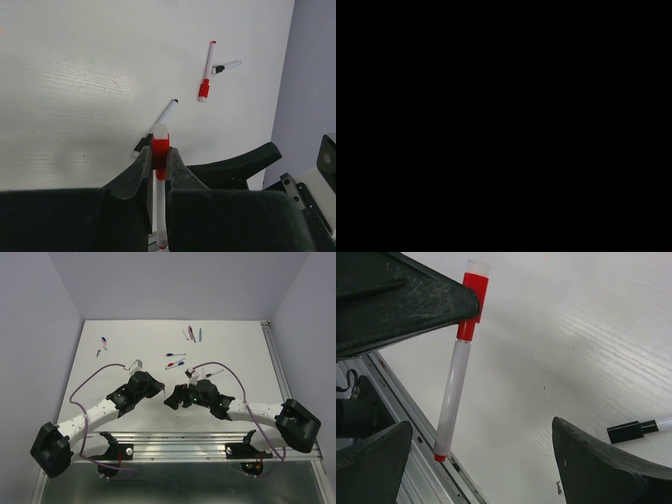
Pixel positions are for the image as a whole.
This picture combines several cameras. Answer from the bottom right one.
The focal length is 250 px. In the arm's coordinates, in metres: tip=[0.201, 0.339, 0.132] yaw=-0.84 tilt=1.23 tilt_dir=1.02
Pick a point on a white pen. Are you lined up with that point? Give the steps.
White pen: at (452, 388)
Going straight down, the gripper lands at: (555, 436)
Error right in the image: about -0.002 m
Error up in the image: about 0.019 m
Image right, in the arm's axes = (cos(yaw), sin(yaw)) = (cos(-0.84), sin(-0.84)) = (0.667, -0.745)
Image up, in the arm's axes = (-sin(yaw), cos(yaw)) = (0.745, 0.667)
Move = error right * image right + error up * image up = -0.002 * (0.667, -0.745) + 0.019 * (0.745, 0.667) = (0.013, 0.014) m
New position = tip + move = (0.201, 0.339) + (0.013, 0.014) = (0.214, 0.353) m
Length of the move = sqrt(0.013^2 + 0.014^2) = 0.019 m
Lined up (within 0.02 m)? 0.019 < 0.02, so yes
